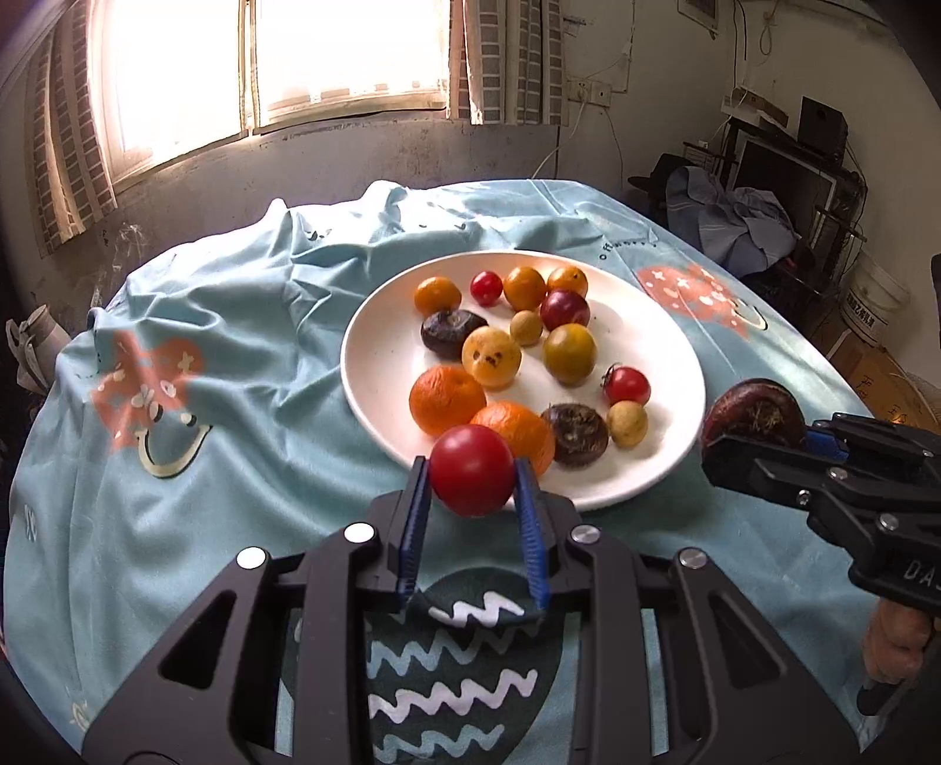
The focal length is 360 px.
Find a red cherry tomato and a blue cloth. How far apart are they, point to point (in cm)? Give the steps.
Red cherry tomato: pixel (471, 471), depth ≈ 10.7 cm
Blue cloth: pixel (213, 352), depth ≈ 24.5 cm
Gap in the image plane ≈ 21.9 cm
Depth gap = 24.5 - 10.7 = 13.8 cm
Straight-line distance = √(gap in the image plane² + depth gap²) = √(21.9² + 13.8²) = 25.9 cm
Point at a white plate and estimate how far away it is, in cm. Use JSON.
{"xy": [383, 354], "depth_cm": 25.4}
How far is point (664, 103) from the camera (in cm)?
91.8
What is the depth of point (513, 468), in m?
0.116
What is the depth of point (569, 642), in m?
0.135
